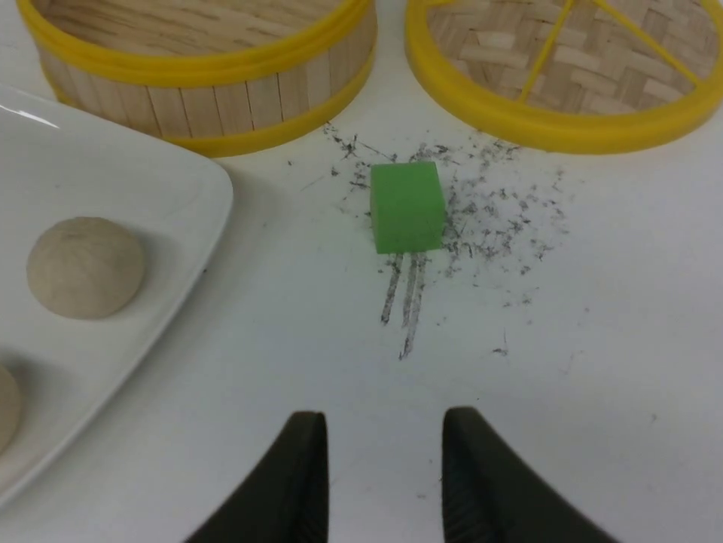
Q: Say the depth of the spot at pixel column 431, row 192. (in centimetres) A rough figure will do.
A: Approximately 35 cm.
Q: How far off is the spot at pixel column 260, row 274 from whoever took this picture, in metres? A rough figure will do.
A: Approximately 0.36 m.
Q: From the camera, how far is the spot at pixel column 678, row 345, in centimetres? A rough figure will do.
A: Approximately 33 cm.
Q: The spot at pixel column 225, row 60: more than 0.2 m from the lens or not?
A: Yep.
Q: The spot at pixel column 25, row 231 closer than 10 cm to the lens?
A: Nope.
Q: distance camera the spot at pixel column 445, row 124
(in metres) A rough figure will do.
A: Approximately 0.43 m.
